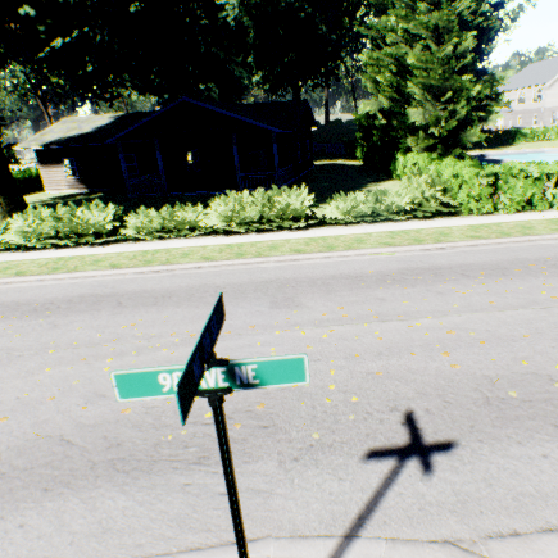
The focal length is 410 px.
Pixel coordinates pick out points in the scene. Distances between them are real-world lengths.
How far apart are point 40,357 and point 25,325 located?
191cm

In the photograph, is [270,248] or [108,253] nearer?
[270,248]

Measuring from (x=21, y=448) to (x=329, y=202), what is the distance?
1246cm

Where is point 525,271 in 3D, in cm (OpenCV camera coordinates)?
(583, -18, 905)

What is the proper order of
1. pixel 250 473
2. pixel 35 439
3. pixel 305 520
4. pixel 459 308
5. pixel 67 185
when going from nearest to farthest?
pixel 305 520, pixel 250 473, pixel 35 439, pixel 459 308, pixel 67 185

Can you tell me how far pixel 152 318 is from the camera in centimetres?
887

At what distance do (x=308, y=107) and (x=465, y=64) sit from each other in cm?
1437

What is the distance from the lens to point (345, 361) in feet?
21.1

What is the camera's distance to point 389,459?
4.43 m

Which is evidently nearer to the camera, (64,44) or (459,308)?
(459,308)

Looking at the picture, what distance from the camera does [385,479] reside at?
4.21 m

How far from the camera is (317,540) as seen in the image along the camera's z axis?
3.73 meters

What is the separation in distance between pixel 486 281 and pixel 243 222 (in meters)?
8.75

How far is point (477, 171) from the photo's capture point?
14128mm

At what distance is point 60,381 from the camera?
690 centimetres

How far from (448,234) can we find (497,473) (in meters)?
9.51

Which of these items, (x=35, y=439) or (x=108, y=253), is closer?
(x=35, y=439)

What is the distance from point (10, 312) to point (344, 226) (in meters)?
9.91

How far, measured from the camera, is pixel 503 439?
14.6 ft

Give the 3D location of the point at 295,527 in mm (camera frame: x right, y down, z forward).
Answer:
(179, 2301, 3894)

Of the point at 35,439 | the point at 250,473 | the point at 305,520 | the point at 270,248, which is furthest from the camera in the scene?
the point at 270,248

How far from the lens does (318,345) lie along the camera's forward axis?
6.98 meters

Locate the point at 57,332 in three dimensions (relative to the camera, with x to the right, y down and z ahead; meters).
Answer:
(-4.30, 1.04, 8.74)
